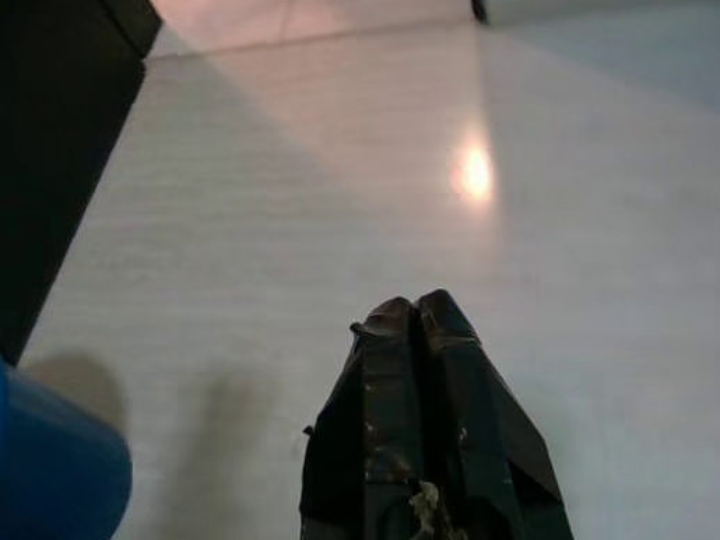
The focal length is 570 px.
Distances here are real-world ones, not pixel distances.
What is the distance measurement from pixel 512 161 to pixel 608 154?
0.145 metres

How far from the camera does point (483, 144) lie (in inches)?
37.12

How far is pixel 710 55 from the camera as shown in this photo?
90.5 centimetres

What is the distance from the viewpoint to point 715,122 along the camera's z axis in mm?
851

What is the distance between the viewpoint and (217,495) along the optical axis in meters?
0.788

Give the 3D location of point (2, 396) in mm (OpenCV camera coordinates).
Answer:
(-401, 141, 631)

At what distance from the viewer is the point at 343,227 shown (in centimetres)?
93.3

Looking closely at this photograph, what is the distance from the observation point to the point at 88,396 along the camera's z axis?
0.903 m

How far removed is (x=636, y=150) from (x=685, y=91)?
136mm

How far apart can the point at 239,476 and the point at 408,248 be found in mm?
412

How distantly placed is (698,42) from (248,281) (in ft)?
2.768

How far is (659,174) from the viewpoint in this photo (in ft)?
2.755

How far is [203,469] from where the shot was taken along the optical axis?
2.646ft

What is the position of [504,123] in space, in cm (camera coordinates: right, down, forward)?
(24.4, -24.8, 95.2)

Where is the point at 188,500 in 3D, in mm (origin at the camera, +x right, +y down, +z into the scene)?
(-240, 321, 795)

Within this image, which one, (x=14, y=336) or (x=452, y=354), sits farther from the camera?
(x=14, y=336)

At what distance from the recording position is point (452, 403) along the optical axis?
71 millimetres

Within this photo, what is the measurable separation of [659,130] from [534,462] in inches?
37.18

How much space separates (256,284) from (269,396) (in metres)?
0.190

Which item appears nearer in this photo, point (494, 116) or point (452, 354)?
point (452, 354)
